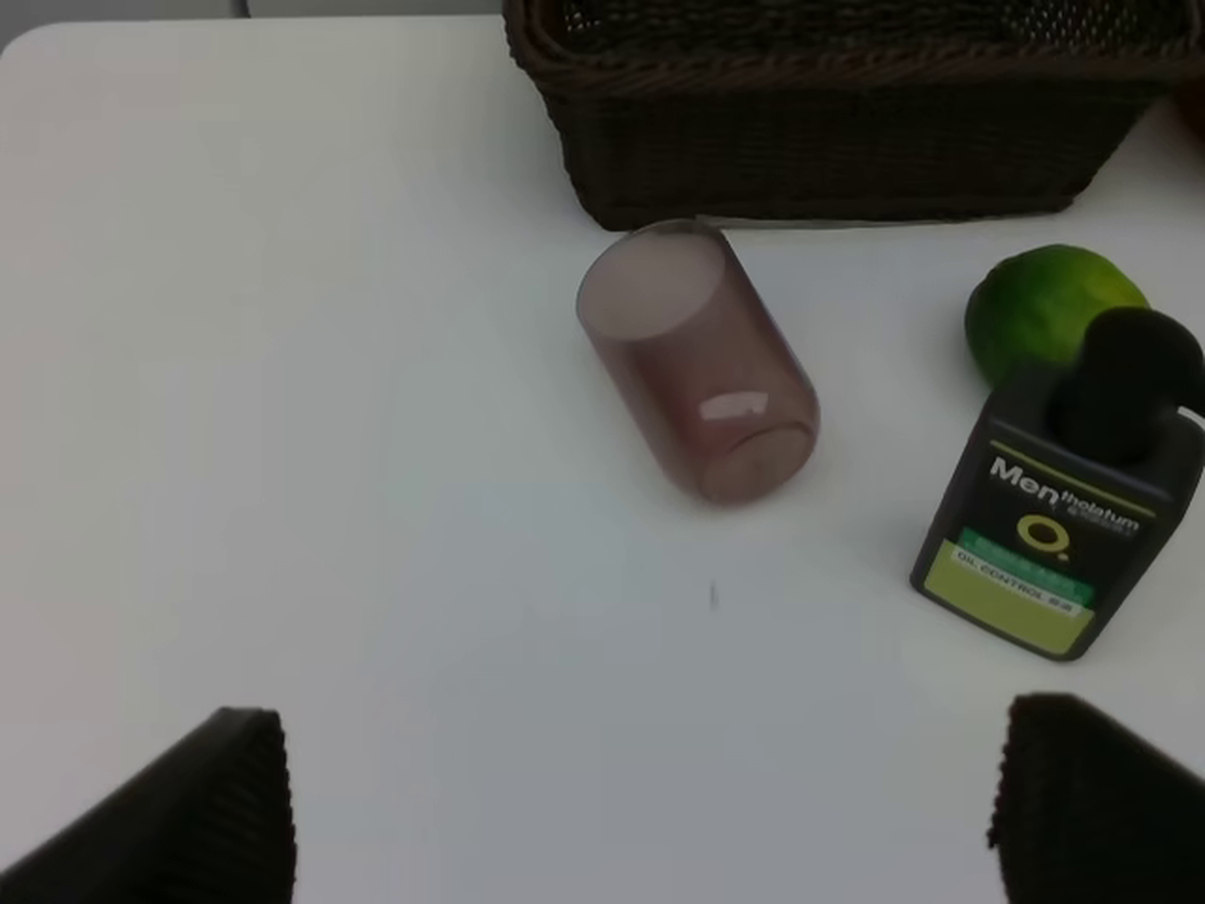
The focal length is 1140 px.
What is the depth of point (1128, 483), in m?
0.324
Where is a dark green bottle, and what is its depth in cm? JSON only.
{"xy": [1064, 511], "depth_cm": 34.1}
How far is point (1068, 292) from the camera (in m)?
0.439
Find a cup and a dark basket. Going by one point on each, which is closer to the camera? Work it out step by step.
Cup: at (697, 387), depth ~ 40.5 cm
Dark basket: at (848, 113), depth ~ 47.1 cm
Comparison: 40.5 < 47.1
Closer to the camera: cup
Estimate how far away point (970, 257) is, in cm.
52.6
